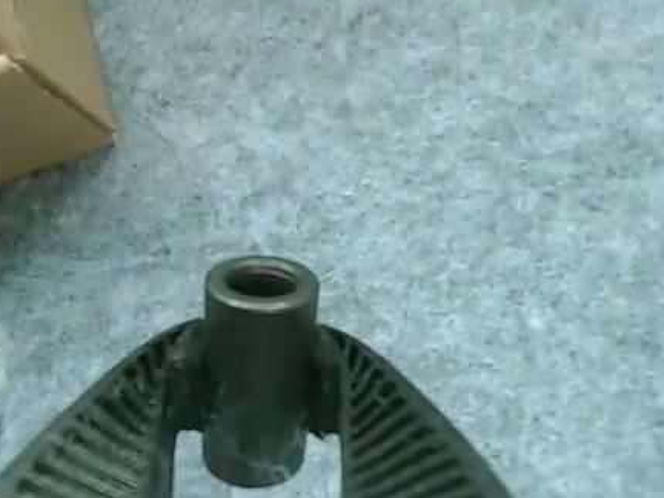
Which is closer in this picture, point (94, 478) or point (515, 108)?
point (94, 478)

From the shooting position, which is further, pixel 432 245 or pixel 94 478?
pixel 432 245

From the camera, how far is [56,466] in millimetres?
84

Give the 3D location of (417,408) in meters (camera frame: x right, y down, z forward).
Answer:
(0.012, 0.022, 0.100)

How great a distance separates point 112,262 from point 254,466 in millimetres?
96

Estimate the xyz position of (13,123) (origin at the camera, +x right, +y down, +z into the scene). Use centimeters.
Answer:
(-7.9, -3.1, 16.9)

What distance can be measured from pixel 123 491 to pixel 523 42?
0.151 m

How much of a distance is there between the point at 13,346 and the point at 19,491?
122mm

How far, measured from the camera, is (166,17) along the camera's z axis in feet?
0.662

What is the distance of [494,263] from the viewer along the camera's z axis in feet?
0.575

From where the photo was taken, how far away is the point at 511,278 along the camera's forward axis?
0.174 m

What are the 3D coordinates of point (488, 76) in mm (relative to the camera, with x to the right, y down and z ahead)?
(41, -46, 184)

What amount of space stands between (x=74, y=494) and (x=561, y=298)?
0.411 feet

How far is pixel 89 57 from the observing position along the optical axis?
19.5cm

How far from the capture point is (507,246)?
0.575ft

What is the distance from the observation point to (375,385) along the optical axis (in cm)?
10.6

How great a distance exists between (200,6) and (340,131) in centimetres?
5.9

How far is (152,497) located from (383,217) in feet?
0.364

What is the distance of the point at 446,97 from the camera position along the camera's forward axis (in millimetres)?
184

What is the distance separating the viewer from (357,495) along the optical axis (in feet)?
0.276
